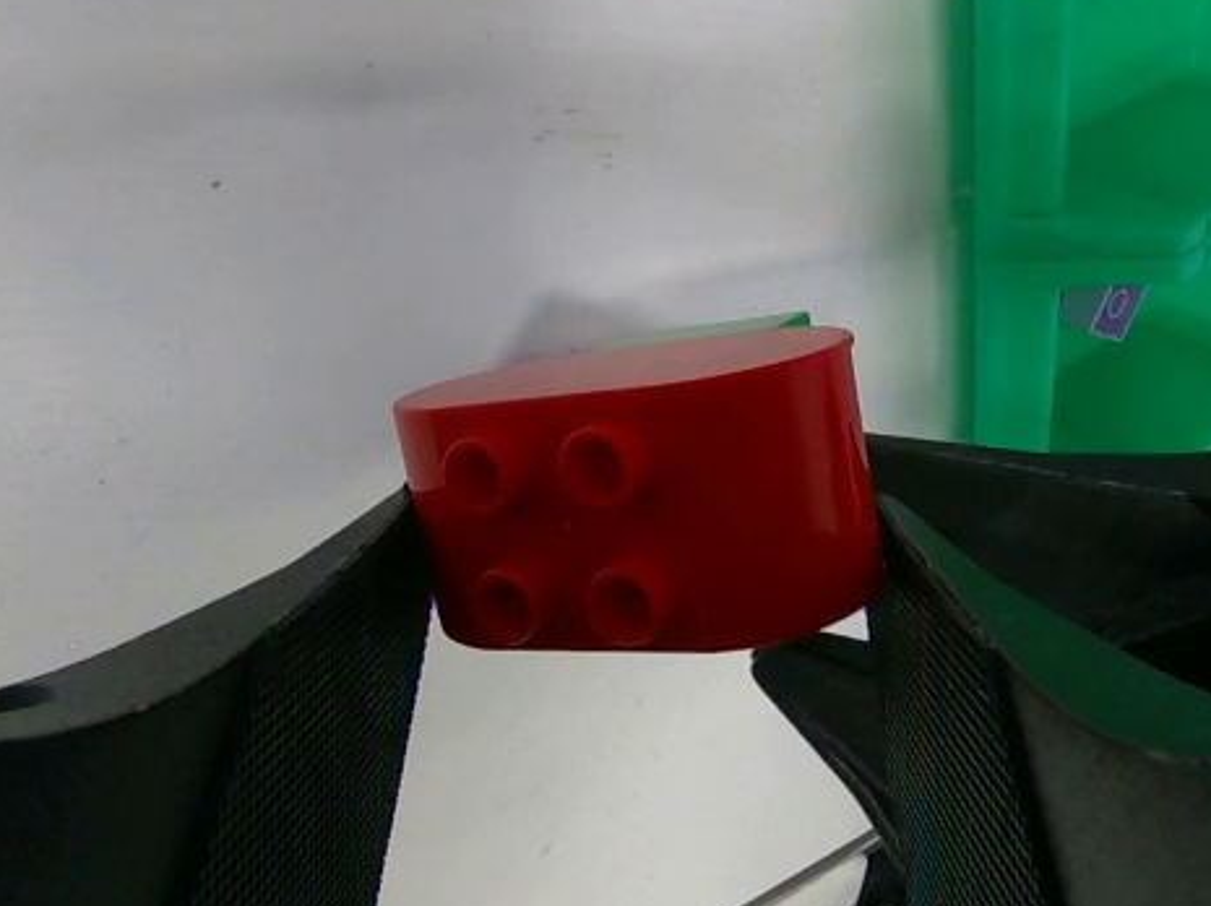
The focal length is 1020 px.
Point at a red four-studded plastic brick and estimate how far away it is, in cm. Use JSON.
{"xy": [670, 495], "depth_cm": 11.5}
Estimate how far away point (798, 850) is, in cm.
51.5
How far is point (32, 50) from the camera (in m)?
0.194
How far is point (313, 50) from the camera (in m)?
0.225
